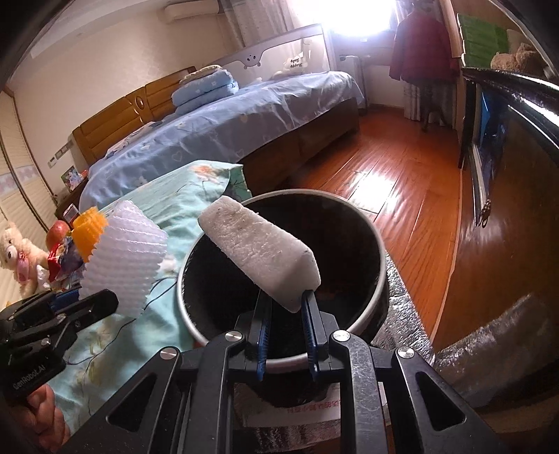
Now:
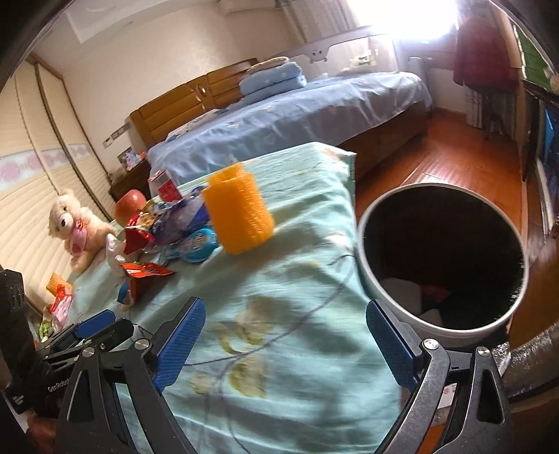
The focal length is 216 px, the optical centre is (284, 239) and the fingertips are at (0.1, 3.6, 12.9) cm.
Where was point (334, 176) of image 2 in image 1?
[193, 197]
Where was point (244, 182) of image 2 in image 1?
[91, 224]
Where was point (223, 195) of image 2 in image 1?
[79, 238]
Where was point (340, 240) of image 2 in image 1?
[164, 265]
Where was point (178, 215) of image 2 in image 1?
[73, 249]
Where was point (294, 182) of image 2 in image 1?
[158, 208]
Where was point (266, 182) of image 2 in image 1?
[143, 209]
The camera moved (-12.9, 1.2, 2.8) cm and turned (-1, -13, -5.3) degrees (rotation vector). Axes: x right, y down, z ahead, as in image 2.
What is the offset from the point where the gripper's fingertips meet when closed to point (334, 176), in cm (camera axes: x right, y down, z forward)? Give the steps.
Same point in image 1: (193, 197)
Lens distortion: too large to triangulate
Depth by eye ~ 28.7 cm
Right of the camera ~ 7.0 cm
Down from the camera ~ -8.8 cm
Offset = (right, down, depth) - fingertips = (7.0, -8.8, 28.7) - (0.1, 3.6, 12.9) = (6.9, -12.4, 15.8) cm
Would the fingertips close on that exact spot? no
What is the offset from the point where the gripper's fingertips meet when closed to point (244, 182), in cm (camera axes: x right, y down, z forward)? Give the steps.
Same point in image 1: (91, 224)
Lens distortion: too large to triangulate
Depth by eye ~ 17.5 cm
Right of the camera ~ -3.3 cm
Down from the camera ~ -4.8 cm
Offset = (right, down, depth) - fingertips = (-3.3, -4.8, 17.5) - (0.1, 3.6, 12.9) = (-3.4, -8.4, 4.6) cm
Would the fingertips close on that exact spot? no
